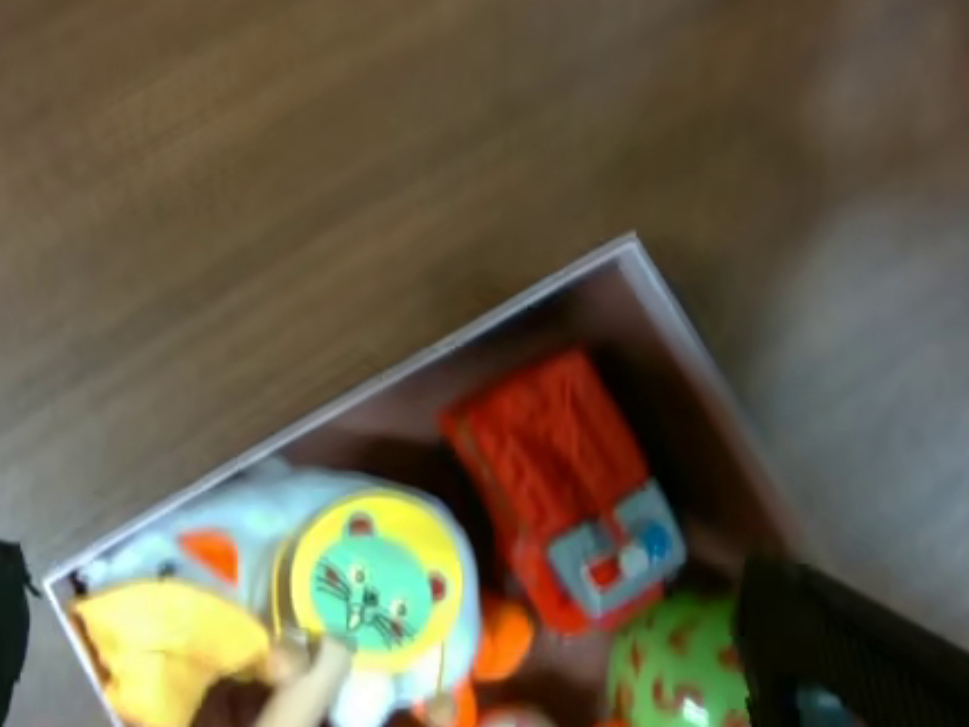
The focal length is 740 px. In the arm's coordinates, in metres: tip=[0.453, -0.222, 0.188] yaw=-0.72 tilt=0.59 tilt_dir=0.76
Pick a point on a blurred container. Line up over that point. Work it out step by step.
Blurred container: at (354, 411)
Going straight down, the gripper lands at: (356, 488)
Offset right in the image ≈ 0.001 m
Offset up in the image ≈ 0.023 m
Image right, in the arm's axes = (cos(yaw), sin(yaw)) = (cos(-0.72), sin(-0.72)) = (0.752, -0.659)
Image up, in the arm's axes = (-sin(yaw), cos(yaw)) = (0.659, 0.752)
Move = offset right × image right + offset up × image up = 0.001 × (0.752, -0.659) + 0.023 × (0.659, 0.752) = (0.016, 0.017) m
Goal = tip + move = (0.453, -0.222) + (0.016, 0.017) = (0.469, -0.205) m
Distance to move = √(0.016² + 0.017²) = 0.023 m
Lined up before moving (within 0.02 m)? 0.023 ≥ 0.02, so no
